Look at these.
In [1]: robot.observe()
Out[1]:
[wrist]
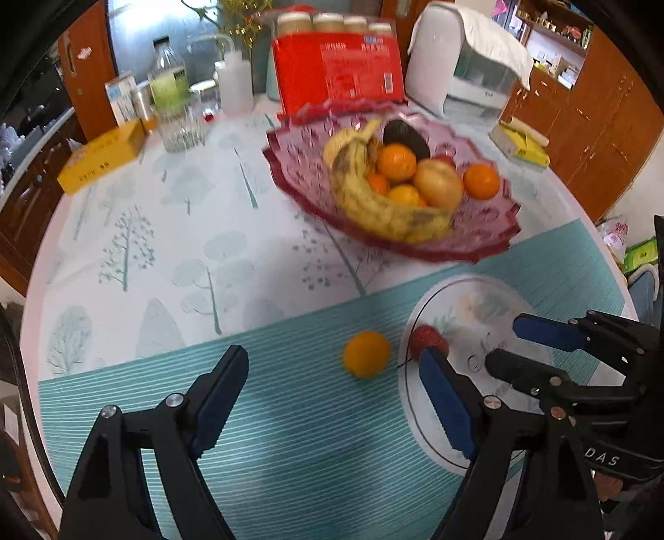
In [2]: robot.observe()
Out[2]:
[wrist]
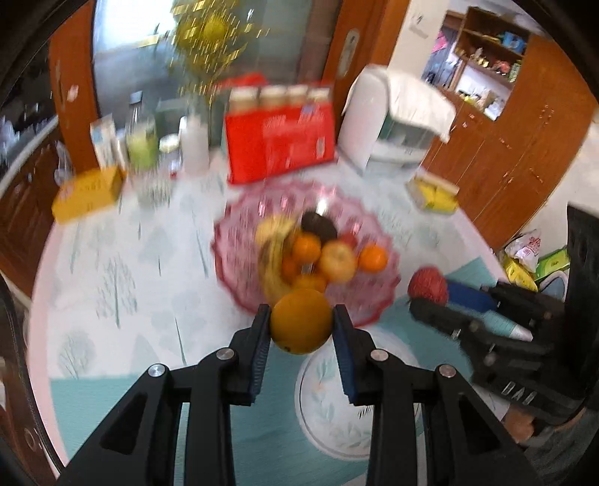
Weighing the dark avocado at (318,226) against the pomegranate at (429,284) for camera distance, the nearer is the pomegranate.
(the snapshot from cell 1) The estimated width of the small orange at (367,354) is 3 centimeters.
